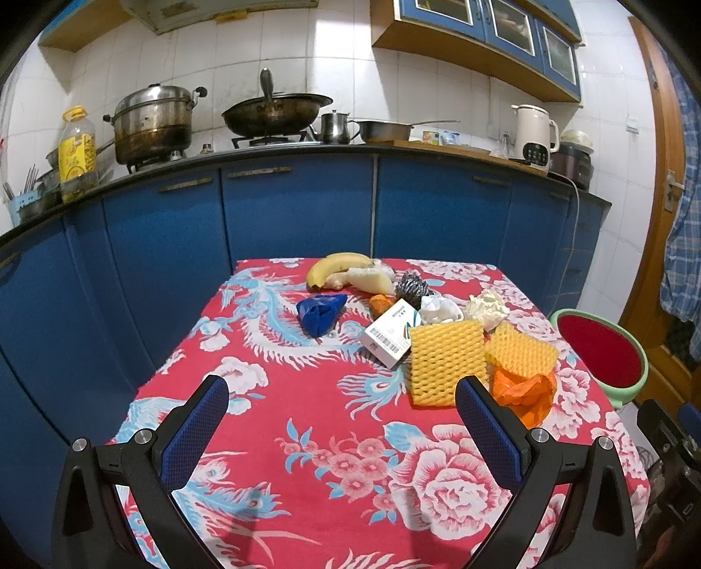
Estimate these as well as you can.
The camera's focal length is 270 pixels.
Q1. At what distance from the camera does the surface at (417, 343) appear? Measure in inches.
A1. 9.7

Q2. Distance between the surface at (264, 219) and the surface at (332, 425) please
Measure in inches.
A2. 21.2

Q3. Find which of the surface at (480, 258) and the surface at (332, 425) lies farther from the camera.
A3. surface at (480, 258)

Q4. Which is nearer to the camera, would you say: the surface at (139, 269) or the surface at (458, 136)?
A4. surface at (139, 269)

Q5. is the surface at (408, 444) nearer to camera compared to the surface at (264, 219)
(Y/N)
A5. Y

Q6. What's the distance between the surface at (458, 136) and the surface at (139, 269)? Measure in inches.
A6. 54.2

